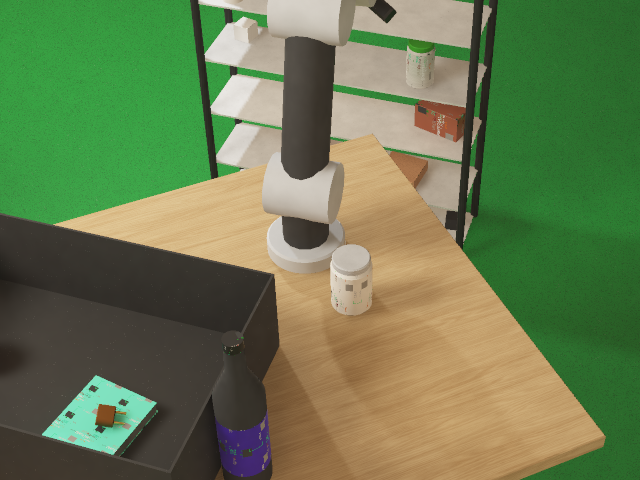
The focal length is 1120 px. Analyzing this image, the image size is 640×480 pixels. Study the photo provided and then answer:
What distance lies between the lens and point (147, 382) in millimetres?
1836

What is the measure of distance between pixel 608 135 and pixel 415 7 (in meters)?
1.03

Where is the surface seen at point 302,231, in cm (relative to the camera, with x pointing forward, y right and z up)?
(198.4, -3.1, 1.5)

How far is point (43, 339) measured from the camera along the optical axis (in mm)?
1912

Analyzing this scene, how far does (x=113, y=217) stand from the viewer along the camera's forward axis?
2.15 m

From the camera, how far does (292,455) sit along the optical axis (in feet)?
5.66

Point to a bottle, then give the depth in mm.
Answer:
[241, 416], 1554 mm

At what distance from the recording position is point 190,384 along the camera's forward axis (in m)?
1.83

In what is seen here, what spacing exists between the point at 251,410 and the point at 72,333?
499mm

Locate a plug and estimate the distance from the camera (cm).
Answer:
(107, 416), 173.6 cm

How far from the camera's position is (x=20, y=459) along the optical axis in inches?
63.45

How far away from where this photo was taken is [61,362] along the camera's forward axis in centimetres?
187.3

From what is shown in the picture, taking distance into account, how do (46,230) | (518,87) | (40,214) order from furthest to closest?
(518,87) → (40,214) → (46,230)

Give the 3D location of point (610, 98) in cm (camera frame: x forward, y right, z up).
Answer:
(368.5, 95.9, 46.7)

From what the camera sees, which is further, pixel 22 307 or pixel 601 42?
pixel 601 42

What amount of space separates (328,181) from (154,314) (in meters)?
0.38

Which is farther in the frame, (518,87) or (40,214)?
(518,87)

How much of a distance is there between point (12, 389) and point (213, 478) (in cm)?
39.0

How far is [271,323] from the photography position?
71.57 inches
